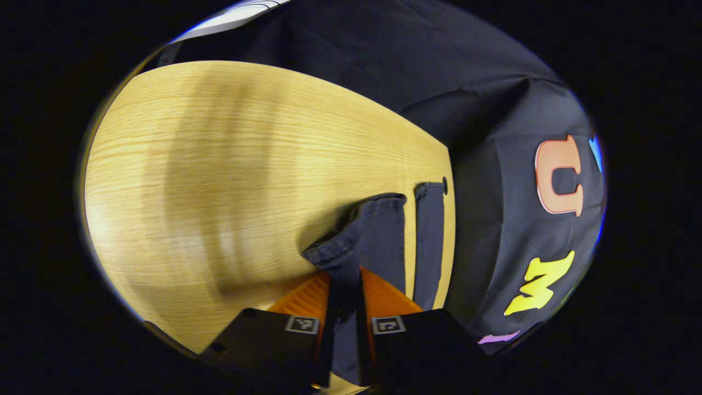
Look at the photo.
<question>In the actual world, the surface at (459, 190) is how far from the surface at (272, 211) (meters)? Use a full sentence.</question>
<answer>The direct distance between the surface at (459, 190) and the surface at (272, 211) works out to 0.603 m.</answer>
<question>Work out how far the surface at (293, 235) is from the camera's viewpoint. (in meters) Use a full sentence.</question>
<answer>The z-distance from the camera to the surface at (293, 235) is 0.124 m.</answer>
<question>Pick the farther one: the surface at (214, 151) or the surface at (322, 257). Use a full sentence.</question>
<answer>Of the surface at (214, 151) and the surface at (322, 257), the camera is farther from the surface at (322, 257).</answer>
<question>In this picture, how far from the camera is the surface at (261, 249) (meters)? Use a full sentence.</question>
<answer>The surface at (261, 249) is at a depth of 0.105 m.</answer>
